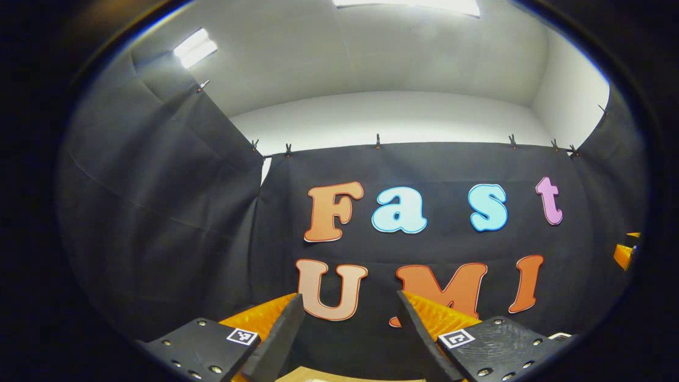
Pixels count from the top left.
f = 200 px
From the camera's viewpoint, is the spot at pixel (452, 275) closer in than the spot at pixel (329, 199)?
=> Yep.
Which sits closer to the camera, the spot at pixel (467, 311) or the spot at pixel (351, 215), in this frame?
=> spot at pixel (467, 311)
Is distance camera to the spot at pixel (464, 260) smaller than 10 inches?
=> Nope.
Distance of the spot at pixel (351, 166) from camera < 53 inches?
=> Yep.
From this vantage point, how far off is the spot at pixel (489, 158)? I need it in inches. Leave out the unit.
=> 26.4
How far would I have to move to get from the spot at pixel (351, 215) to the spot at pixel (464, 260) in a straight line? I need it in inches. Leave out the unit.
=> 18.2
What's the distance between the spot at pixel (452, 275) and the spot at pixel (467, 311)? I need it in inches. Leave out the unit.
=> 6.3
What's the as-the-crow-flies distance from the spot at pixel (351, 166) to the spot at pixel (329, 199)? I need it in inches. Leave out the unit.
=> 7.9
